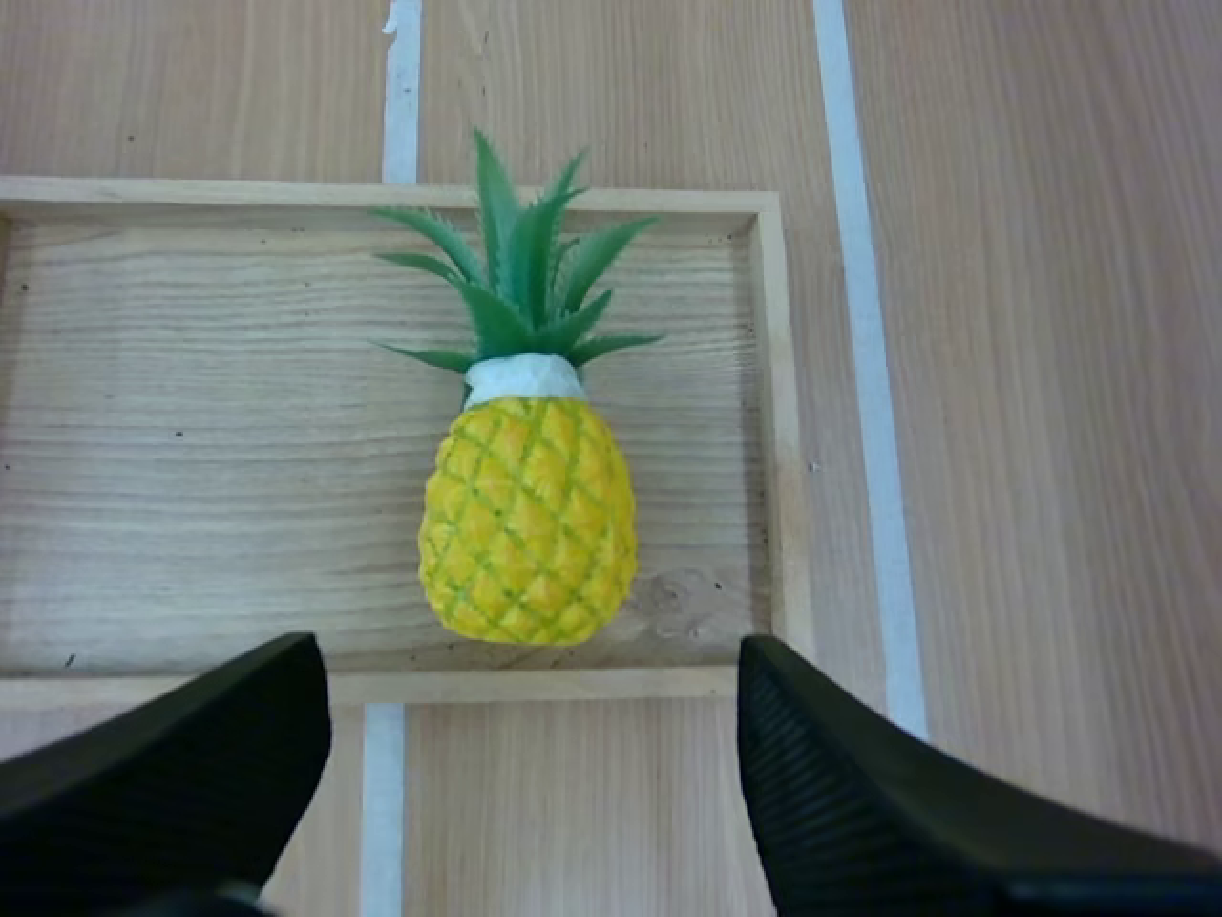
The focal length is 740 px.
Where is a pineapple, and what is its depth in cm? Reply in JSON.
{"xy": [527, 539], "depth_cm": 17.4}
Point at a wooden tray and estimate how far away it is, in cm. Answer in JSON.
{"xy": [218, 457], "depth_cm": 22.9}
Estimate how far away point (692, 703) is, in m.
0.23
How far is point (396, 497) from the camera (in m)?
0.23
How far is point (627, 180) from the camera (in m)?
0.27
